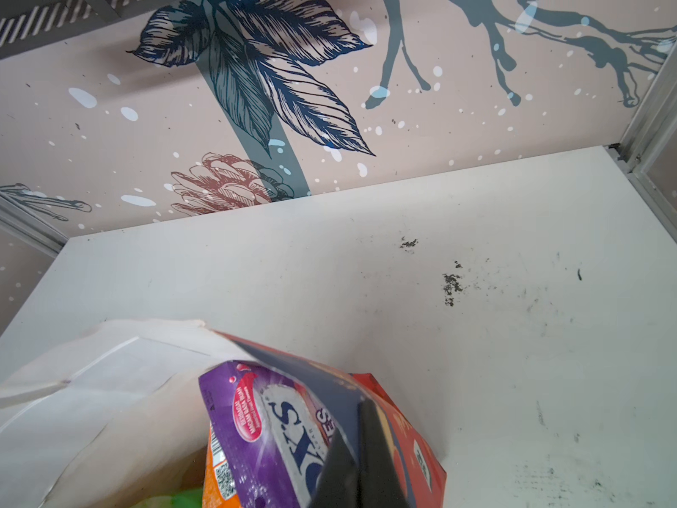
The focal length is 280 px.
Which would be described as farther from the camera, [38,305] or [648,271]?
[38,305]

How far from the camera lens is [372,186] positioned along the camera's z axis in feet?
1.750

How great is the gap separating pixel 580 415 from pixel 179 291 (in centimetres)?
58.8

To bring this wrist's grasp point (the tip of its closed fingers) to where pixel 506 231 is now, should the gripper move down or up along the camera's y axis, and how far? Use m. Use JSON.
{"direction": "up", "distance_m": 0.080}

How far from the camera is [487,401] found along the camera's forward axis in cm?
30.4

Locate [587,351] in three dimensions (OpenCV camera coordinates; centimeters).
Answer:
(27.9, 10.2, 29.9)

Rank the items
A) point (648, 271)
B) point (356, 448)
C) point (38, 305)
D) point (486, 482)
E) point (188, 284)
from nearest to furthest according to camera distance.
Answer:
point (356, 448) → point (486, 482) → point (648, 271) → point (188, 284) → point (38, 305)

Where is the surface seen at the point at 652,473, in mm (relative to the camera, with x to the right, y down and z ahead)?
(283, 185, 238)

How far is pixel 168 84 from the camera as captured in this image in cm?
44.8

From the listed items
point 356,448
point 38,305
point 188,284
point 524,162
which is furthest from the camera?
point 38,305

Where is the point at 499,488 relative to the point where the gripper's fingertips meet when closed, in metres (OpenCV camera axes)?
(0.150, 0.162, 0.170)

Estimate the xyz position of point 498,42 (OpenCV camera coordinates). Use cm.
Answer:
(21.7, -26.7, 36.5)

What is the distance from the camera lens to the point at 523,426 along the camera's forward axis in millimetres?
283

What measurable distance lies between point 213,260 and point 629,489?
603 millimetres

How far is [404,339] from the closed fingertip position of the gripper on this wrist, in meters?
0.288

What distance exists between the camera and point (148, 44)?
1.342 feet

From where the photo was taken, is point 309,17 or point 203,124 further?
point 203,124

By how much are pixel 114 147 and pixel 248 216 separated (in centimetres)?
24.9

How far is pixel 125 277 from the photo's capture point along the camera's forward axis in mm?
583

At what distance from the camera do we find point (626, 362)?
28.4cm

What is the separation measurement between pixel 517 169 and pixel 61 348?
56.2 cm

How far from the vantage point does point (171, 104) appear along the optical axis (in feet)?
1.545

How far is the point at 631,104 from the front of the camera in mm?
401

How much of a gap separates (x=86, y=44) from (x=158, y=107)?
0.323 ft

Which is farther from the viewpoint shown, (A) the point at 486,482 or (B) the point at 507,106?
(B) the point at 507,106

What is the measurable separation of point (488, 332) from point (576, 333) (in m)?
0.096

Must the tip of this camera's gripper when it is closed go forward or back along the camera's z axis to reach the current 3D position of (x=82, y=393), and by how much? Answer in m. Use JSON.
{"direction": "forward", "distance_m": 0.036}
